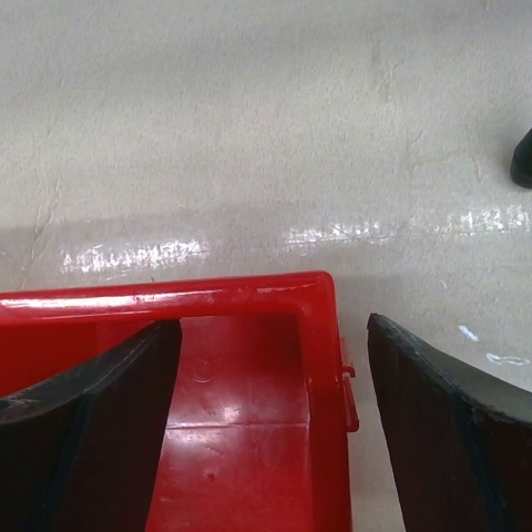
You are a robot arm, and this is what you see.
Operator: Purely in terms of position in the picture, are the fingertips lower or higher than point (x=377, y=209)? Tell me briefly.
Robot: In the picture, the fingertips appear lower than point (x=377, y=209).
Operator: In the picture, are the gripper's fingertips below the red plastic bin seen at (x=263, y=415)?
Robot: No.
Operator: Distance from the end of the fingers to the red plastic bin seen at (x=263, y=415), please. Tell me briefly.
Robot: The red plastic bin seen at (x=263, y=415) is located 6.1 centimetres from the end effector's fingertips.
